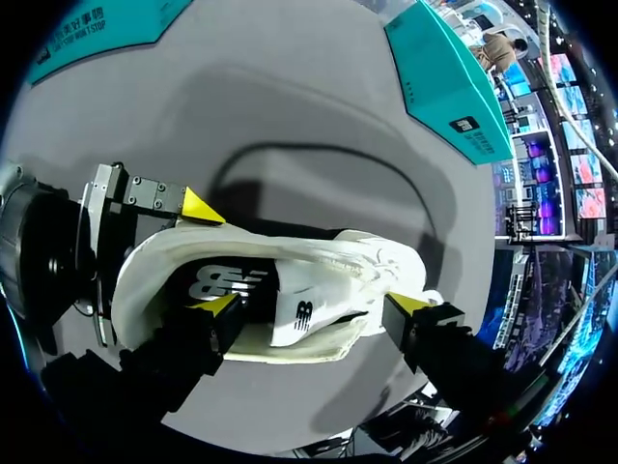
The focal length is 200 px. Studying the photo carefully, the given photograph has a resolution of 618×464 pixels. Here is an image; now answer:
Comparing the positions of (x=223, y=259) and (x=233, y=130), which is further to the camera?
(x=233, y=130)

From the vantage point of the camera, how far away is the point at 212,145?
16.9 centimetres

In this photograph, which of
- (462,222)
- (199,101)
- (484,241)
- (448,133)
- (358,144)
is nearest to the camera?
(199,101)

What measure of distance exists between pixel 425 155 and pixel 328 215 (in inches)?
9.32

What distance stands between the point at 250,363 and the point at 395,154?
1.100 feet

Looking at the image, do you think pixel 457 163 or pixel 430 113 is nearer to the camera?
pixel 430 113

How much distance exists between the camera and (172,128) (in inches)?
5.85

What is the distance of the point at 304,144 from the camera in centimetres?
21.2

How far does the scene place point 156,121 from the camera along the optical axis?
0.140m

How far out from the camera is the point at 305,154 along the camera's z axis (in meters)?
0.212

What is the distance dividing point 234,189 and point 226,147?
43 mm

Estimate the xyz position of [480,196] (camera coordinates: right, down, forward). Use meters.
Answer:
(0.505, -0.078, 0.463)

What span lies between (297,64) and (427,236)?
1.084ft

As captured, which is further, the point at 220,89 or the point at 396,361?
the point at 396,361

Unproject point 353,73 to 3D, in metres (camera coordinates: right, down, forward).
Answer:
(0.062, -0.228, 0.249)

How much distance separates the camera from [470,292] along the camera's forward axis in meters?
0.432

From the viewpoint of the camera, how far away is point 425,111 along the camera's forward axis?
27.9 centimetres

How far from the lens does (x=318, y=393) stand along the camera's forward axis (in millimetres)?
212

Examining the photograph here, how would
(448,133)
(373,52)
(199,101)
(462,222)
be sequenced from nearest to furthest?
(199,101), (373,52), (448,133), (462,222)

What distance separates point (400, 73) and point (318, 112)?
0.794 ft

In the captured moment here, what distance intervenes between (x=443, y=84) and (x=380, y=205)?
231mm

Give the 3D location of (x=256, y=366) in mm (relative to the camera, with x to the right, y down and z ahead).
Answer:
(-63, 160, 179)

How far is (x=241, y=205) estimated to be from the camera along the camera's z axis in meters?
0.182
